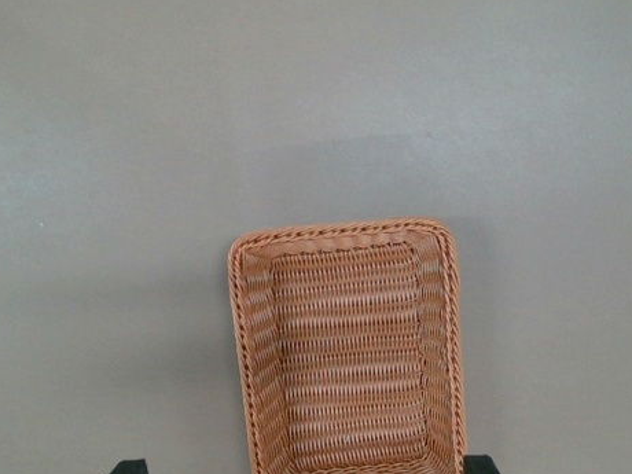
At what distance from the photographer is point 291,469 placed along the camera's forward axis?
64.3 centimetres

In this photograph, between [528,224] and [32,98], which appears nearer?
[528,224]

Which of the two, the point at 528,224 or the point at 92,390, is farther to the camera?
the point at 92,390

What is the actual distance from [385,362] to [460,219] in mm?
189

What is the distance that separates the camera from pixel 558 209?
0.591 m

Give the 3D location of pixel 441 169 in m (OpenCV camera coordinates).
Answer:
(0.142, -0.075, 0.600)

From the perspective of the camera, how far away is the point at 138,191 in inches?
24.99

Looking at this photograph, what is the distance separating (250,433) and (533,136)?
1.506 ft

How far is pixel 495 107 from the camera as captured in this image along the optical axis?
589mm

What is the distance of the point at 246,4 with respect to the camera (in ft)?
1.986

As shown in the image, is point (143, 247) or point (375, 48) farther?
point (143, 247)

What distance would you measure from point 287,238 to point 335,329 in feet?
0.416

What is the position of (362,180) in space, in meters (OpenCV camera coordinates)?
(0.053, -0.063, 0.610)

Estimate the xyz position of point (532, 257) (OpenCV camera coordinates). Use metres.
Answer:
(0.249, 0.024, 0.598)

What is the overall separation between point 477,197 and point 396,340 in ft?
0.620

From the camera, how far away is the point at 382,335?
0.616 metres

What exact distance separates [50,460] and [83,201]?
13.20 inches

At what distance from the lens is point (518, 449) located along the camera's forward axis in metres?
0.618

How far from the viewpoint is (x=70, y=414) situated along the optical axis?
0.665m

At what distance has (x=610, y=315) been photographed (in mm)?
595

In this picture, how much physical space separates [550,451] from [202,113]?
575 millimetres
